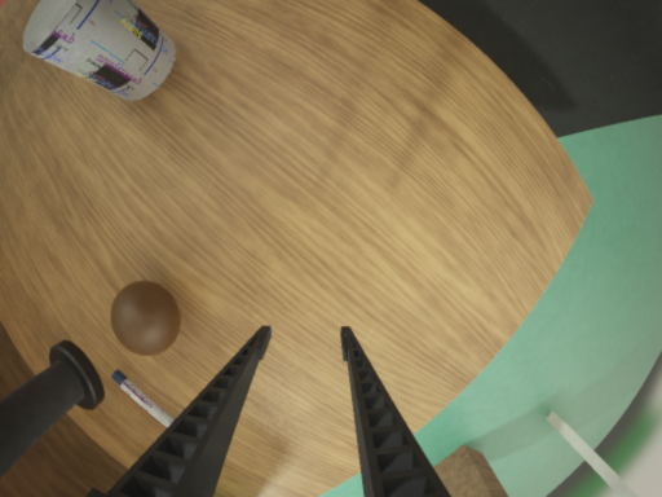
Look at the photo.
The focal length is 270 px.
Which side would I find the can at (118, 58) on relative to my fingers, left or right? left
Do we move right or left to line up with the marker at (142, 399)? left
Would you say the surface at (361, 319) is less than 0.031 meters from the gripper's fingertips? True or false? false
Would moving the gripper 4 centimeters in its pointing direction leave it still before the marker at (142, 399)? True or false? false
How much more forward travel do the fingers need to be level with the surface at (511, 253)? 42 millimeters
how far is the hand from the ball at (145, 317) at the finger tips 106 millimeters
